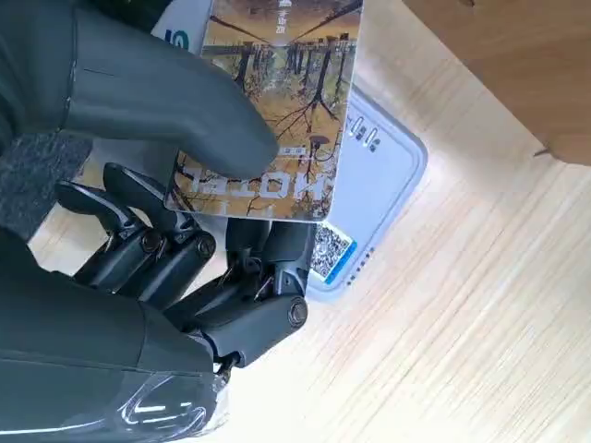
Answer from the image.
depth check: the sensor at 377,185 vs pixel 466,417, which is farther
Pixel 466,417

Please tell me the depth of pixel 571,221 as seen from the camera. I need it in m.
0.258m

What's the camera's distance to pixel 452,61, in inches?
8.3in

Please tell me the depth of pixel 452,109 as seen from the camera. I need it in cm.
21.7cm

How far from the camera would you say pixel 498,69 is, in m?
0.198m

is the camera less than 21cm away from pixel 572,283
No

